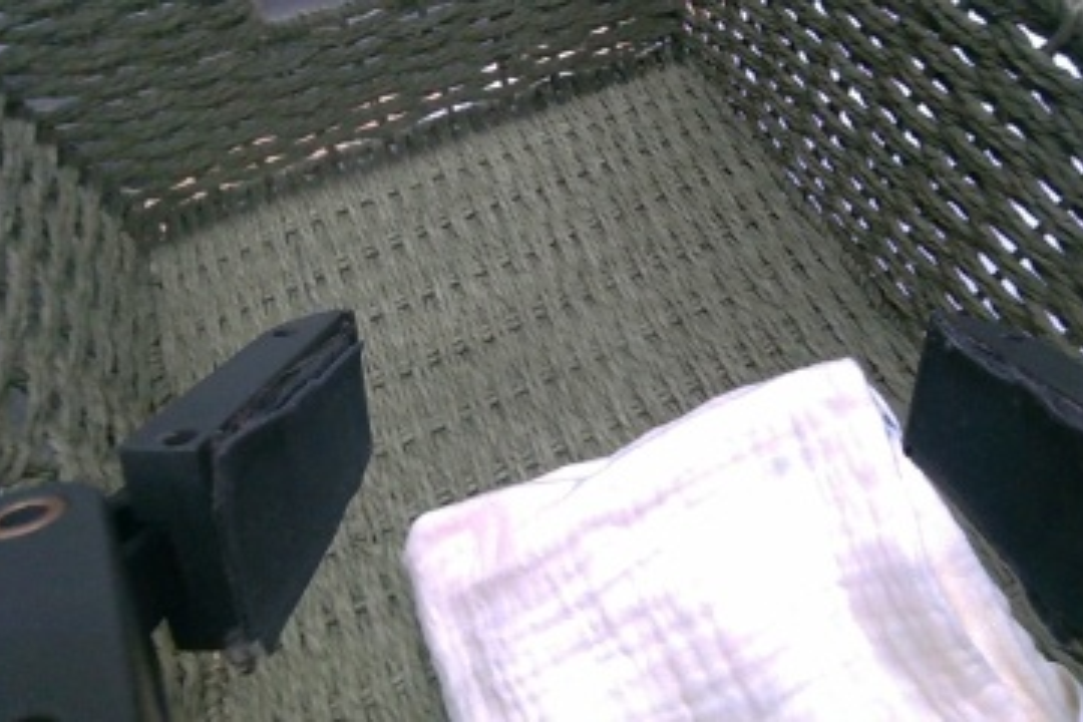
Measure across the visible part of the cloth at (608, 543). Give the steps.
Real span ~ 14.8 cm
Edge pixels: (407, 546), (963, 540)
Span in the image = sqrt((963 - 407)**2 + (546 - 540)**2) = 556 px
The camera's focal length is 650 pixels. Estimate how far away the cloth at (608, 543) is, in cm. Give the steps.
Depth = focal length * real span / span in the image = 650 * 14.8 / 556 = 17.3 cm
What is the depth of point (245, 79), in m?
0.235
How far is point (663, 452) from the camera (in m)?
0.172
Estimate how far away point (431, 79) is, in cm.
26.5
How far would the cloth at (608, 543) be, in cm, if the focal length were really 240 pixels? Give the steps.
Depth = focal length * real span / span in the image = 240 * 14.8 / 556 = 6.4 cm
